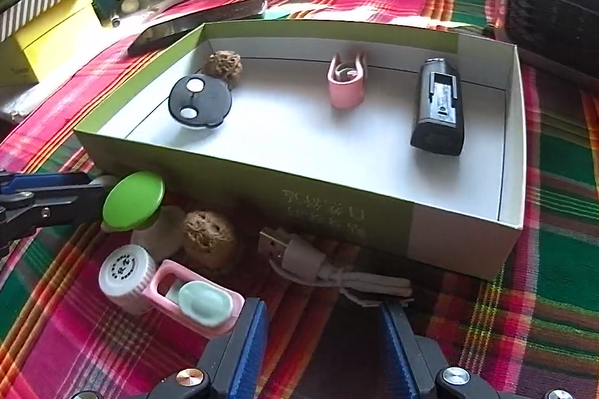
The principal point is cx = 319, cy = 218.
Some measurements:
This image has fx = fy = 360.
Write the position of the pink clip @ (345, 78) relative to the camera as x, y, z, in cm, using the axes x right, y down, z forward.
1.7, -8.6, 21.0
